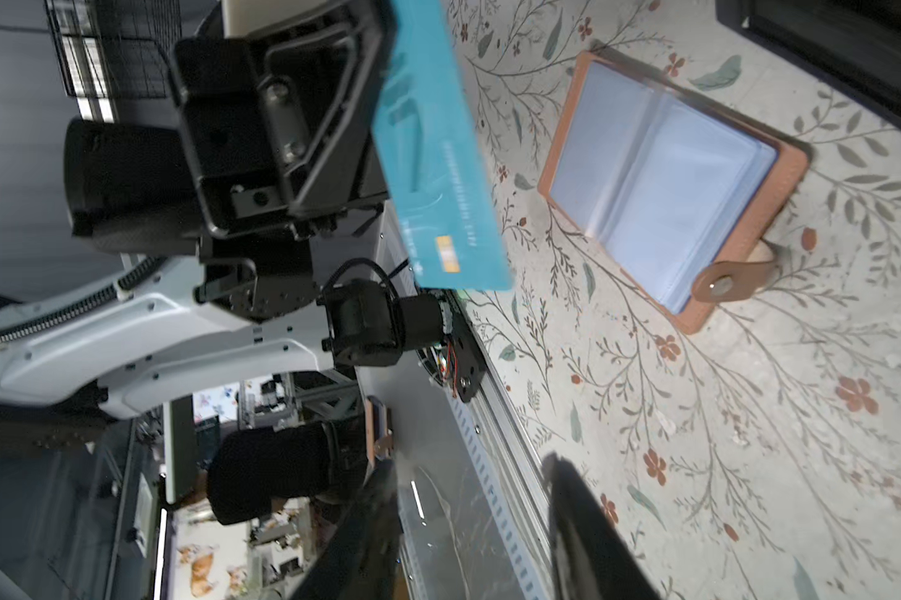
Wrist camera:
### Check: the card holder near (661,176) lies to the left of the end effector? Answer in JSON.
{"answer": false}

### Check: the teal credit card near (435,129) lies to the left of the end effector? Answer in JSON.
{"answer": true}

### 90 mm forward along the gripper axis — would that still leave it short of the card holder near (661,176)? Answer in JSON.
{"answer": true}

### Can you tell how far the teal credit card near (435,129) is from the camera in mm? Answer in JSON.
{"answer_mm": 112}

